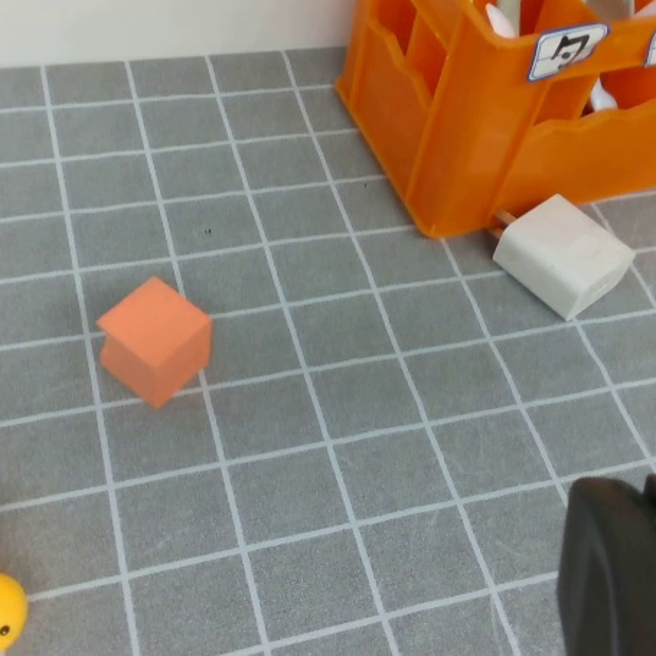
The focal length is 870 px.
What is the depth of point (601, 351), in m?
0.459
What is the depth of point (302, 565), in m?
0.368
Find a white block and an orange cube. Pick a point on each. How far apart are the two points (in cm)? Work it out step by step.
White block: pixel (554, 248), depth ≈ 45.1 cm
Orange cube: pixel (157, 346), depth ≈ 37.8 cm
Offset across the image ≈ 19.9 cm
Depth offset = 45.1 - 37.8 = 7.3 cm
Straight-line distance = sqrt(offset across the image^2 + depth offset^2) = sqrt(19.9^2 + 7.3^2) = 21.2 cm
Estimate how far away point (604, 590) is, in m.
0.090
